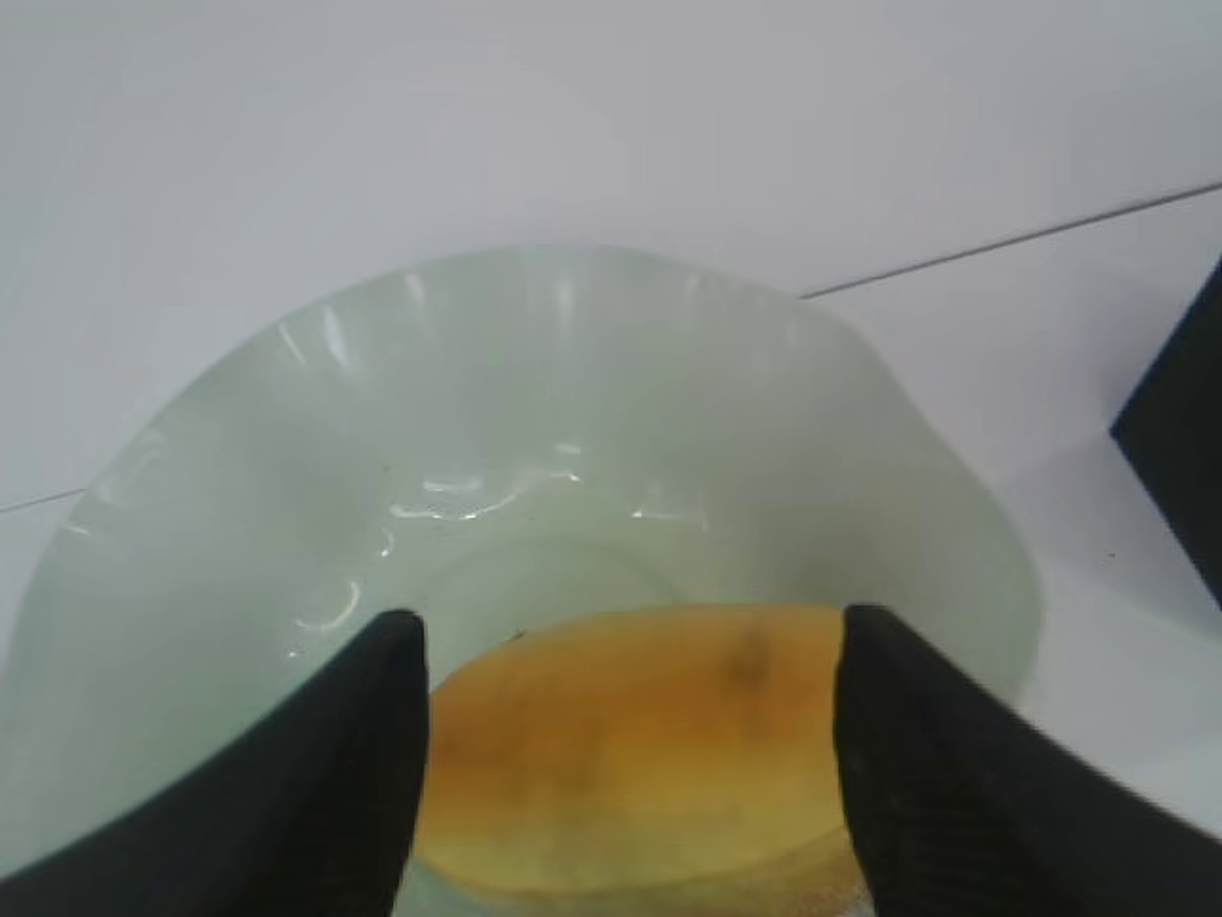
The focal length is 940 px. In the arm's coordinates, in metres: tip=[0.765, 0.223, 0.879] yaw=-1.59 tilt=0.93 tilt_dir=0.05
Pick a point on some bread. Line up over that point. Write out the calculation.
Bread: at (631, 767)
Where the gripper would land: (656, 767)
Error right in the image ≈ -0.005 m
Error up in the image ≈ 0.001 m
Image right, in the arm's axes = (cos(yaw), sin(yaw)) = (cos(-1.59), sin(-1.59)) = (-0.019, -1.000)
Image up, in the arm's axes = (-sin(yaw), cos(yaw)) = (1.000, -0.019)
Move = error right * image right + error up * image up = -0.005 * (-0.019, -1.000) + 0.001 * (1.000, -0.019) = (0.001, 0.005) m
Target = tip + move = (0.765, 0.223) + (0.001, 0.005) = (0.766, 0.228) m
Distance to move = sqrt(0.001^2 + 0.005^2) = 0.005 m
Lined up before moving (within 0.02 m)? 0.005 < 0.02, so yes
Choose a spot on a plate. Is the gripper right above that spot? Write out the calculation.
Plate: at (231, 518)
Where the gripper would land: (656, 767)
Error right in the image ≈ -0.104 m
Error up in the image ≈ 0.066 m
Image right, in the arm's axes = (cos(yaw), sin(yaw)) = (cos(-1.59), sin(-1.59)) = (-0.019, -1.000)
Image up, in the arm's axes = (-sin(yaw), cos(yaw)) = (1.000, -0.019)
Move = error right * image right + error up * image up = -0.104 * (-0.019, -1.000) + 0.066 * (1.000, -0.019) = (0.068, 0.103) m
Target = tip + move = (0.765, 0.223) + (0.068, 0.103) = (0.833, 0.326) m
Distance to move = sqrt(0.068^2 + 0.103^2) = 0.123 m
Lined up (within 0.02 m)? 0.123 >= 0.02, so no
